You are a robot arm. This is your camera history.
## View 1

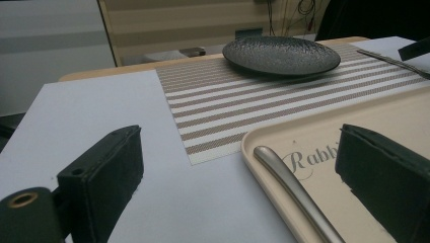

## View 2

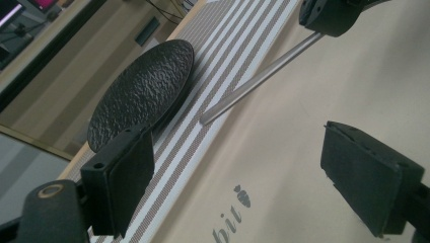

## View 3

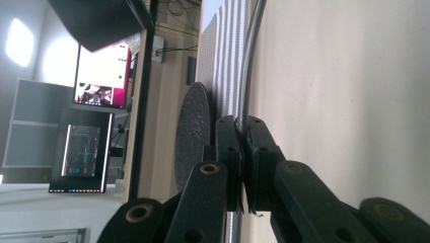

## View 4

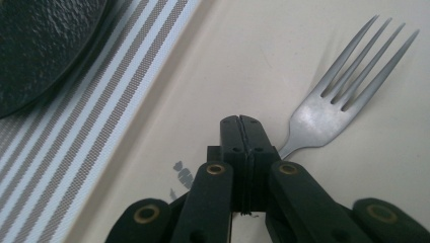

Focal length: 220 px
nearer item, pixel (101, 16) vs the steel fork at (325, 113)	the steel fork at (325, 113)
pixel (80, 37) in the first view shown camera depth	1.168 m
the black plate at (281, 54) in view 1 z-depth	0.430 m
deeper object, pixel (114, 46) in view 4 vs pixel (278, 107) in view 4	pixel (114, 46) in view 4
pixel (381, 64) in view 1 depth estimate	0.416 m
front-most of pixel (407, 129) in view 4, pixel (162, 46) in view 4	pixel (407, 129) in view 4
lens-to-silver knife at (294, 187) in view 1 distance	0.177 m
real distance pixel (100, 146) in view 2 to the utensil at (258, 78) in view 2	0.254 m
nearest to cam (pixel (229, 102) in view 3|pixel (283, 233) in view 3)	pixel (283, 233) in view 3
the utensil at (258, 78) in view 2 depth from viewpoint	0.145 m
